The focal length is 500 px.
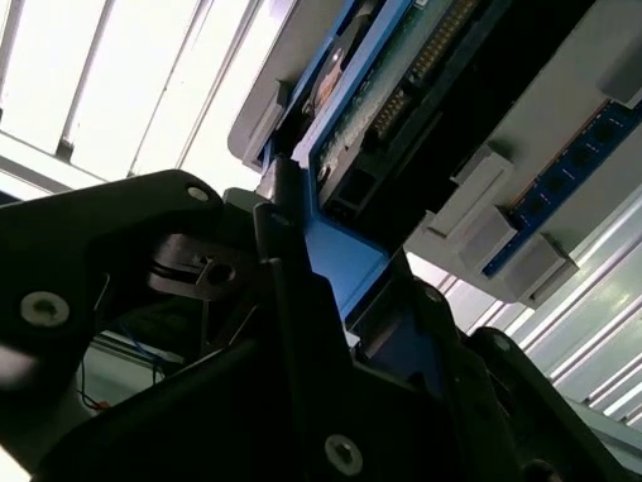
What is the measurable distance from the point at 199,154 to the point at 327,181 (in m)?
0.165

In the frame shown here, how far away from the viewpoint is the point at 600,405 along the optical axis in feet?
1.251

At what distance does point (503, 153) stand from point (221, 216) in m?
0.204

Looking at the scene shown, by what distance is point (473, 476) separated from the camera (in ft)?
0.231

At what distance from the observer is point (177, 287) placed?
104mm

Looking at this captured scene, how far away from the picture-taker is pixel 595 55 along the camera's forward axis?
0.248 meters

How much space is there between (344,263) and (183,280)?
4.0cm

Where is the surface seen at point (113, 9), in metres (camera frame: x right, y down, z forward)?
(-0.099, -0.111, 0.233)

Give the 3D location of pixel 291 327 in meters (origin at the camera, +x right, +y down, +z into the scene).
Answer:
(-0.005, 0.014, 0.079)

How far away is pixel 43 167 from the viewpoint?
0.273 m

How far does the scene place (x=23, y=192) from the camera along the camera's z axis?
280 mm

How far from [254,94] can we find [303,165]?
12.0cm

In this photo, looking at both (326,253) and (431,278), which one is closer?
(326,253)

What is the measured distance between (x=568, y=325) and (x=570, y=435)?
269mm

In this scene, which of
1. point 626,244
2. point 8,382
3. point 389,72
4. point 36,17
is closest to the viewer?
point 8,382

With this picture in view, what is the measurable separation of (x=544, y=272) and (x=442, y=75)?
0.211 meters

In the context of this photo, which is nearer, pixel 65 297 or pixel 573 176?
pixel 65 297

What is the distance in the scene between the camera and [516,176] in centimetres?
27.8

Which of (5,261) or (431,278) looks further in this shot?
(431,278)

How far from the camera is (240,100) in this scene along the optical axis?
0.258 m

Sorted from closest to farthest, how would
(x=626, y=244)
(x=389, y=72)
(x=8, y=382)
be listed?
(x=8, y=382) < (x=389, y=72) < (x=626, y=244)

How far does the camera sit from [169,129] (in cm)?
26.4

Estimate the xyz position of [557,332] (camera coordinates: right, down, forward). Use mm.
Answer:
(159, 61, 343)
